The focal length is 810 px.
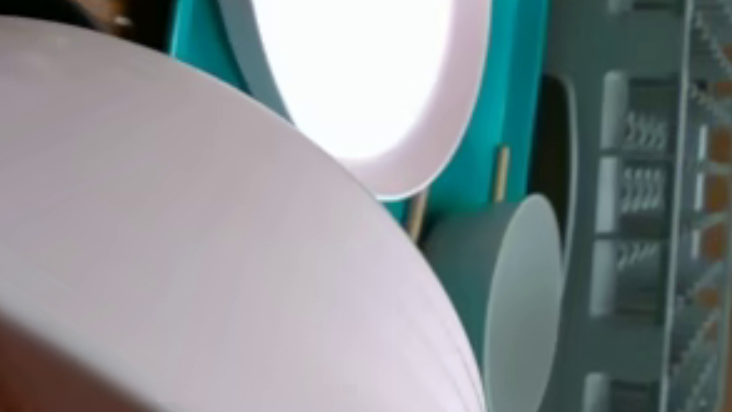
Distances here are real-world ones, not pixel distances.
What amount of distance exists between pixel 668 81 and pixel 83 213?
0.471 metres

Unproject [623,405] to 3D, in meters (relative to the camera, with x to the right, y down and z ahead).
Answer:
(0.162, 0.126, 0.492)

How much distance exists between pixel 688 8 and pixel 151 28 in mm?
355

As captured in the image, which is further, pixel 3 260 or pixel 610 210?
pixel 610 210

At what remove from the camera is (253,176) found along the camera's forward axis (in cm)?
8.0

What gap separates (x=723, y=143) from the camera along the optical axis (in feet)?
2.474

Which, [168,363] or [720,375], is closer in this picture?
[168,363]

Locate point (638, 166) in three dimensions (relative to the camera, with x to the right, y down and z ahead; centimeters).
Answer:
(16.9, -2.5, 48.8)

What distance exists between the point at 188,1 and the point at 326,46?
79 millimetres

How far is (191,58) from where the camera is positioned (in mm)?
246

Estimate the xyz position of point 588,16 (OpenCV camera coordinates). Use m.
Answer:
(0.141, -0.120, 0.500)

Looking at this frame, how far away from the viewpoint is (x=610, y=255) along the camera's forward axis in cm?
49.6

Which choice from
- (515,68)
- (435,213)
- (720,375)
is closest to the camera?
(435,213)

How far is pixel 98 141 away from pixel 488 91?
0.402 m

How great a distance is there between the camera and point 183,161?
7.5cm

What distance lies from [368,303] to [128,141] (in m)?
0.026

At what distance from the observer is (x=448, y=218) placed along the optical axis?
394 mm

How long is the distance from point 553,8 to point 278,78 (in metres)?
0.310

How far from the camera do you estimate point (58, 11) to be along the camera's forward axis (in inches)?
6.29

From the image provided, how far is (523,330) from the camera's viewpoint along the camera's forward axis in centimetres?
44.0

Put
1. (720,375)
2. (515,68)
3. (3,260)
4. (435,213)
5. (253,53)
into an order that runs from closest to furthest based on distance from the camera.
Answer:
(3,260), (253,53), (435,213), (515,68), (720,375)

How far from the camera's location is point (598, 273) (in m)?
0.499

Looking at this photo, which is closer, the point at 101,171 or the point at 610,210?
the point at 101,171
